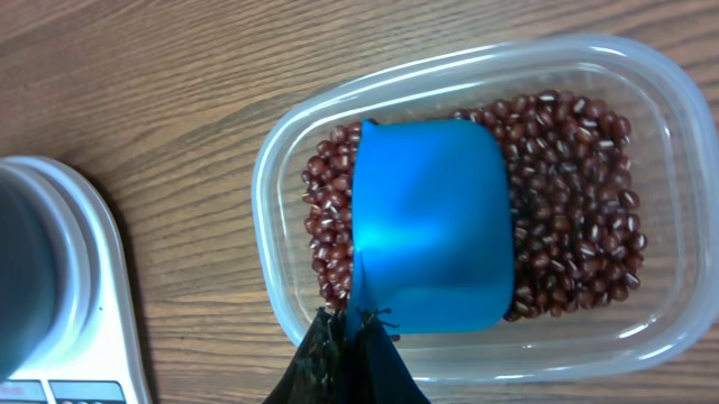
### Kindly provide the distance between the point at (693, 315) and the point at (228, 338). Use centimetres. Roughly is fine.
26 centimetres

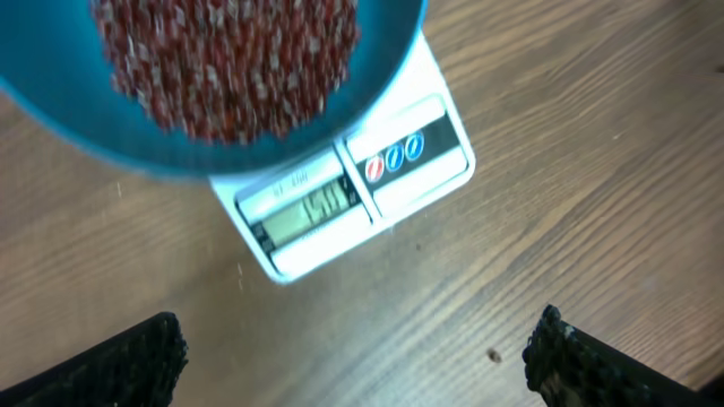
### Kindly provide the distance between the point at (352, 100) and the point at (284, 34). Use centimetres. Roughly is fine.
5 centimetres

